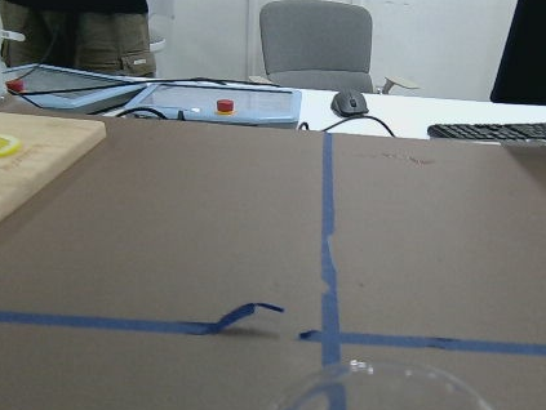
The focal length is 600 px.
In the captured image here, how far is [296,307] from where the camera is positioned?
425 millimetres

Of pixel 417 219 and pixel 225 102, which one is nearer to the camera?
pixel 417 219

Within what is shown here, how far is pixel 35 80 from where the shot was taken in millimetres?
1177

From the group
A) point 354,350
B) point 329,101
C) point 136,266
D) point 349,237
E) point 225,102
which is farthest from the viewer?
point 329,101

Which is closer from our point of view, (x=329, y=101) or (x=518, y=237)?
(x=518, y=237)

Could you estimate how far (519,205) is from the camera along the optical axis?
65.0cm

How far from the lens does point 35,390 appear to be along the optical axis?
1.080 ft

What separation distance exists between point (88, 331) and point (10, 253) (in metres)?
0.111

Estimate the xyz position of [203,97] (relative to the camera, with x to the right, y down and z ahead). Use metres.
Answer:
(-0.130, -0.202, 1.131)

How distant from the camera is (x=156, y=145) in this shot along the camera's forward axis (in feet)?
2.267

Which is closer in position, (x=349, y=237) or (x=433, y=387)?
(x=433, y=387)

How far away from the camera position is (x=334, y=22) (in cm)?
202.6

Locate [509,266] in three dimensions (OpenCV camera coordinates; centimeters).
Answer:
(21.0, 5.5, 51.6)

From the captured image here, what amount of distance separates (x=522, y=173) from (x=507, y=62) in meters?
0.160

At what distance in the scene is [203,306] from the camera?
0.415 meters

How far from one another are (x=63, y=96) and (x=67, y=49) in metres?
0.615

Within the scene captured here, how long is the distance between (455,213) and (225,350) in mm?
334

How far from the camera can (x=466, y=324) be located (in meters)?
0.427

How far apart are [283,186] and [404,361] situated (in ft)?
0.939

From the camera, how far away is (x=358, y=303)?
1.437 ft

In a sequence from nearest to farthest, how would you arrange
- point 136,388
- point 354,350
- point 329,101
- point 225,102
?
1. point 136,388
2. point 354,350
3. point 225,102
4. point 329,101

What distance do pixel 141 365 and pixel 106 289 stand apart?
0.282 ft

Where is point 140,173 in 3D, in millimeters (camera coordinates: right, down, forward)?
(-132, -32, 609)
